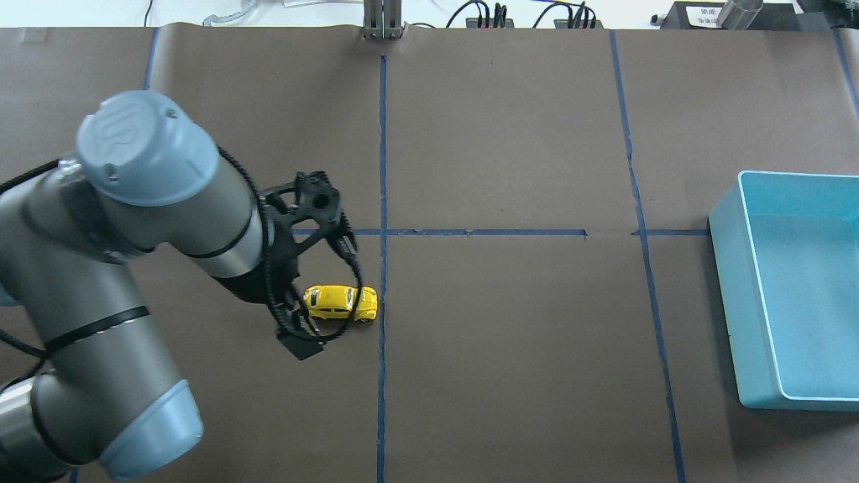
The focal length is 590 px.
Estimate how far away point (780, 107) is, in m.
0.986
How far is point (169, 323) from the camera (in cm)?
84.5
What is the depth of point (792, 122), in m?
0.978
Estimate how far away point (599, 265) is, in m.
0.887
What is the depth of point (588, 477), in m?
0.774
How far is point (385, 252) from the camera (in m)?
0.887
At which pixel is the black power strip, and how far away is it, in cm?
(470, 15), 118.5 cm
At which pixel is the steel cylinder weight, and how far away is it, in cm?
(735, 14), 107.6 cm
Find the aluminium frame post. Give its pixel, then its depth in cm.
(382, 19), 99.1 cm
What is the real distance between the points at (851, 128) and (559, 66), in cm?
48.9
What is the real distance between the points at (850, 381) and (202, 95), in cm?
107.4
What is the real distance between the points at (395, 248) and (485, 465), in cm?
33.9
